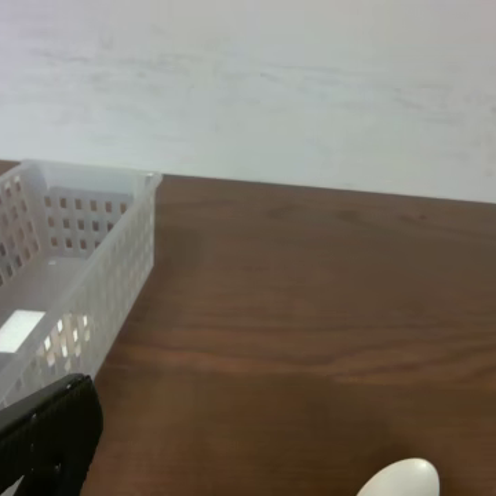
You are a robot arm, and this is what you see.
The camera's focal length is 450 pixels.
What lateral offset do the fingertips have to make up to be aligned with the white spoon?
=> 6.0 cm to the right.
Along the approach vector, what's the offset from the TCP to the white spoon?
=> Approx. 10.4 cm.
